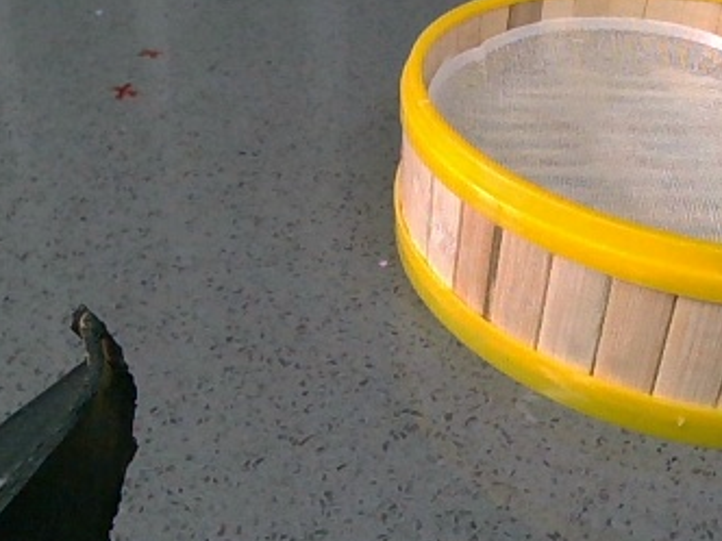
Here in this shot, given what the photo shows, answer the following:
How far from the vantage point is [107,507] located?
0.311ft

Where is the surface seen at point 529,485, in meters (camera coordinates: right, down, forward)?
(0.046, 0.059, 0.241)

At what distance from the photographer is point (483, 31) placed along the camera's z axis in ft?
1.205

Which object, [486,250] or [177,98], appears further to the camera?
[177,98]

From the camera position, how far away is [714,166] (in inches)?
12.94

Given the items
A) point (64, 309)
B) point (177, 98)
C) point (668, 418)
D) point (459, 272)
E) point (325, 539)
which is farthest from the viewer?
point (177, 98)

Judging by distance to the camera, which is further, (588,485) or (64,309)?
(64,309)

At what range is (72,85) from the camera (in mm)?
441

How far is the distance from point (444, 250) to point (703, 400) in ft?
0.294

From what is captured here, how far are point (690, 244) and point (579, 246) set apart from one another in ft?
0.094

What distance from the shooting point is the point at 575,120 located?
1.169 ft

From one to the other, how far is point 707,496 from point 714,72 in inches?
8.93

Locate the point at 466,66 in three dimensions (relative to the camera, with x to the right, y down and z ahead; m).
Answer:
(0.045, -0.087, 0.361)

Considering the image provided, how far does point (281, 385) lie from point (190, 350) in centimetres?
3.4

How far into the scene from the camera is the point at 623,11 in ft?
1.284

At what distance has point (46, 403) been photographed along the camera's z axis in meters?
0.088

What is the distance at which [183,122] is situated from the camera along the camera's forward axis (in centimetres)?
41.2

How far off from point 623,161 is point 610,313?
111 mm

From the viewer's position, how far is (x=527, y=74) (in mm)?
381

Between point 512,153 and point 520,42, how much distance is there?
0.255ft

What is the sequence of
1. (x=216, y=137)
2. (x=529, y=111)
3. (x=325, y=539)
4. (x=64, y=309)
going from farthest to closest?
(x=216, y=137) → (x=529, y=111) → (x=64, y=309) → (x=325, y=539)

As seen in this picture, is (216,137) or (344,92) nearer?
(216,137)

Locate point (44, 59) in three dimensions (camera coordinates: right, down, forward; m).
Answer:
(-0.170, -0.114, 0.468)
